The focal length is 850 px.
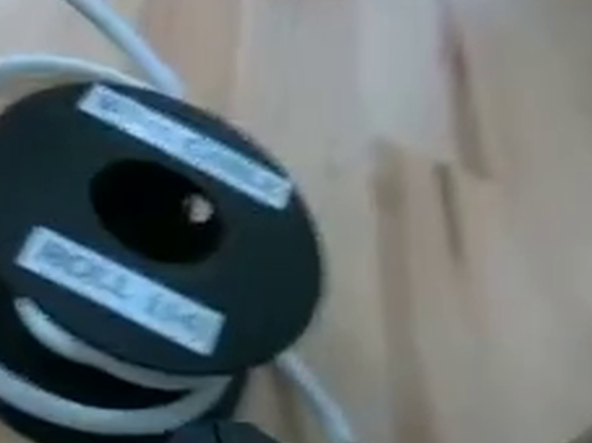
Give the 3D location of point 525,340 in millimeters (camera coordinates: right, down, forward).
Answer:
(62, 34, 248)

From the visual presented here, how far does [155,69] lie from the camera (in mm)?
236

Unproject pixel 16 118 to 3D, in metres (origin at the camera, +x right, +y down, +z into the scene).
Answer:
(-0.053, -0.020, 0.157)

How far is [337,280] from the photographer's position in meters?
0.227

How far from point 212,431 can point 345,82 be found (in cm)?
21.4

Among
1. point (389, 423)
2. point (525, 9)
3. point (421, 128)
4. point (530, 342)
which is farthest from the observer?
point (525, 9)

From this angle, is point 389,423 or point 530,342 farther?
point 530,342

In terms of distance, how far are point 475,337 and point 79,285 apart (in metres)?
0.133

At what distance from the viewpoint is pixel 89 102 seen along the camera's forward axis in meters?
0.169

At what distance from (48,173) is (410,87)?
19.1 cm

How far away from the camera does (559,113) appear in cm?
36.1

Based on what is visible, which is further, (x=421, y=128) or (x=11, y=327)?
(x=421, y=128)

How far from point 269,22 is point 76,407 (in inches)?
7.28

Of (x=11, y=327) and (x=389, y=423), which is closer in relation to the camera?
(x=11, y=327)

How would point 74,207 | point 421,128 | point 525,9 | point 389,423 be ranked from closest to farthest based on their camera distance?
point 74,207, point 389,423, point 421,128, point 525,9

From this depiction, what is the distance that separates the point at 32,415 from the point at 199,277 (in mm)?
43

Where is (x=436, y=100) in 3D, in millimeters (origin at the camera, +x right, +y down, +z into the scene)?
(47, -42, 320)

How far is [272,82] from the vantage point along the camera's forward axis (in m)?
0.277

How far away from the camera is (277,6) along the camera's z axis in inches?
12.31

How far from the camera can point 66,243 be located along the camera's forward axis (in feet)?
0.465

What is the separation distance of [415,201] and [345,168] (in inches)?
0.96

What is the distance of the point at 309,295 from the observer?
161mm

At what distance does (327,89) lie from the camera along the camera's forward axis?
0.290 meters
